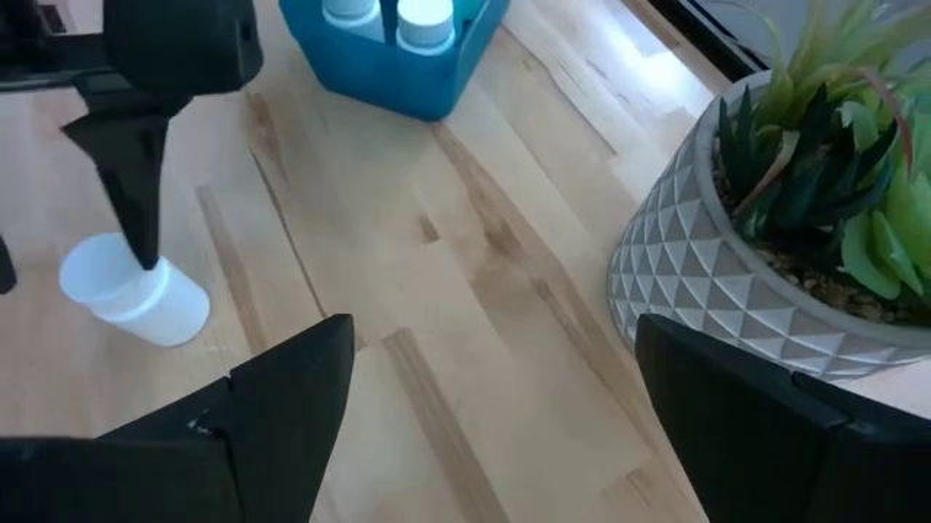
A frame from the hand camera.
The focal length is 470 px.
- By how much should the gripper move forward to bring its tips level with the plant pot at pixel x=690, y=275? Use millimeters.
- 87 millimeters
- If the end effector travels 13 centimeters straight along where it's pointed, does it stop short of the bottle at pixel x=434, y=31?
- yes
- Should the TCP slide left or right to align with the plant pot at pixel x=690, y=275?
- right
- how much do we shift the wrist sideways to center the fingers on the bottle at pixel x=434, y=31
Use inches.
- left 1.1 inches
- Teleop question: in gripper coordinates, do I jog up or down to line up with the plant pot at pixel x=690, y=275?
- down
